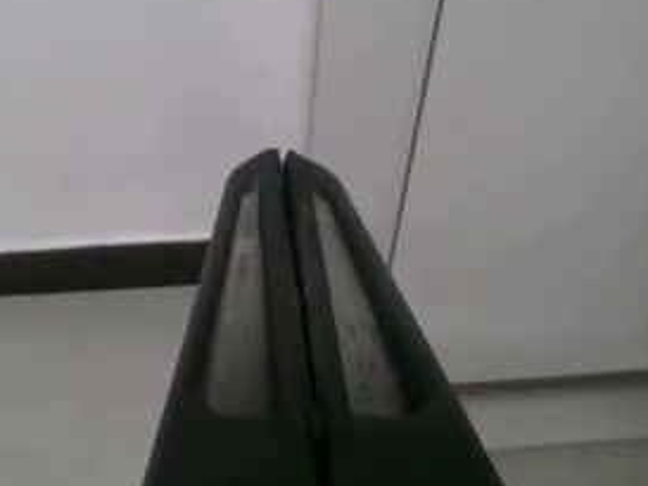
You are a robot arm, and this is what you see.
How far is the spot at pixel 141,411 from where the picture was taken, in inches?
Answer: 26.9 inches from the camera.
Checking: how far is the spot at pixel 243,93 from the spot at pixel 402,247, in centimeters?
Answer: 24.0 centimeters
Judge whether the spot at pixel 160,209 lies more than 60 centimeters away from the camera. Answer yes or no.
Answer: yes
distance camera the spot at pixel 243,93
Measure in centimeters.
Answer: That's 65.2 centimeters.
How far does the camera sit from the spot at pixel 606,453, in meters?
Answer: I'd say 0.728 meters.
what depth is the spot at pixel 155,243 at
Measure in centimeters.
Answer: Around 73.9 centimeters.
